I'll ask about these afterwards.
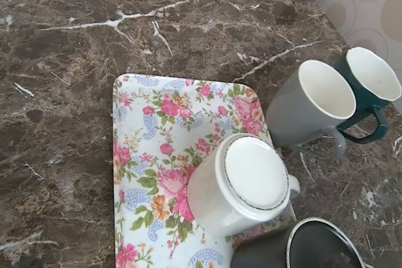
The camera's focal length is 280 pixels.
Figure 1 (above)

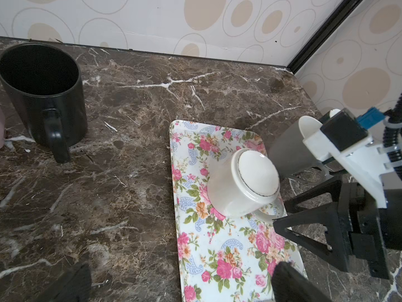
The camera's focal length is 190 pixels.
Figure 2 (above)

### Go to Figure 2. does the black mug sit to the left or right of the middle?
left

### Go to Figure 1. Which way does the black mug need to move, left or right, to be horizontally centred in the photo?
left

